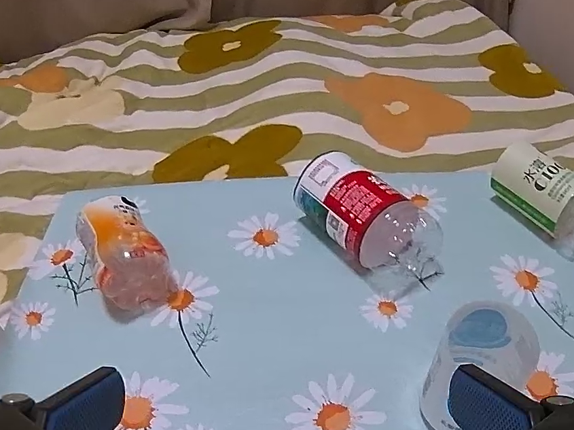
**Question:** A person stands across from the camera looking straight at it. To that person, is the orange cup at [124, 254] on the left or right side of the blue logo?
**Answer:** right

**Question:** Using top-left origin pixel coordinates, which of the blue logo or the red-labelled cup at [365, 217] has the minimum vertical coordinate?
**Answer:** the red-labelled cup

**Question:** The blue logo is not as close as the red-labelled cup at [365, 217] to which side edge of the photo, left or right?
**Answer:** left

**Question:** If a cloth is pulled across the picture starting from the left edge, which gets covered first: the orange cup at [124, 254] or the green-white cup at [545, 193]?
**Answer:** the orange cup

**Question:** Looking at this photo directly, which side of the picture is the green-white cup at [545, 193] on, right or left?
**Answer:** right

